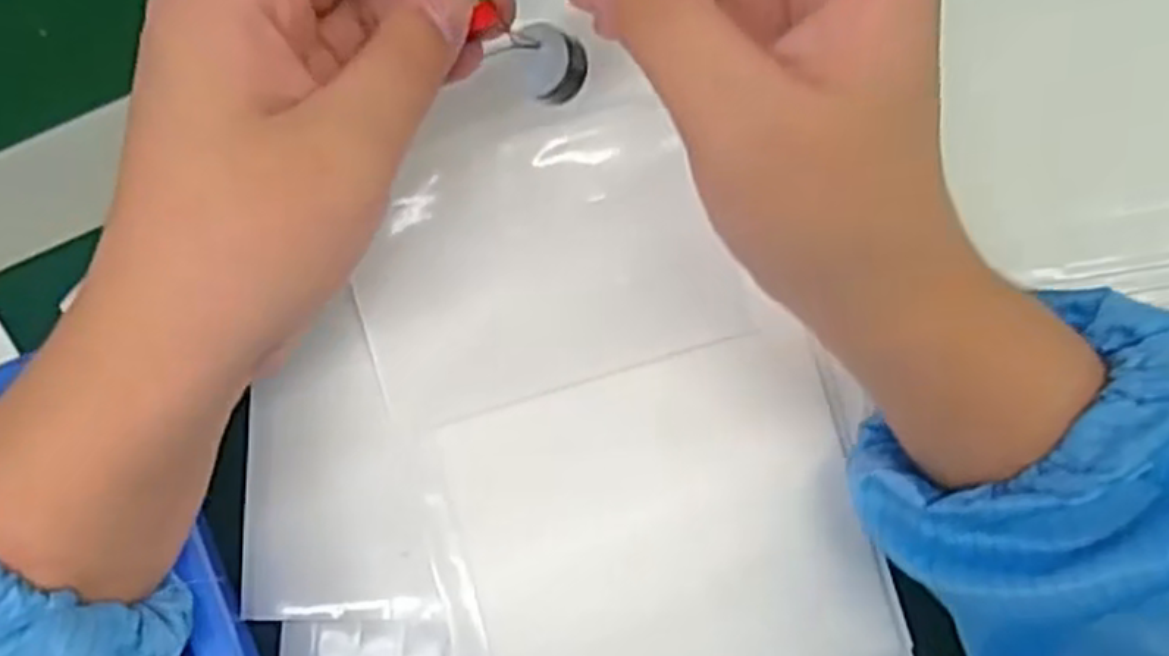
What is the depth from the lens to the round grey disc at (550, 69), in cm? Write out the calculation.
Opposite edges: (549, 24), (549, 105)
Actual span across the view ≈ 2.5 cm
Apparent span = 105 - 24 = 81 px
Focal length ≈ 1010 px
Distance from the camera = focal length * actual span / apparent span = 1010 * 2.5 / 81 = 31.2 cm
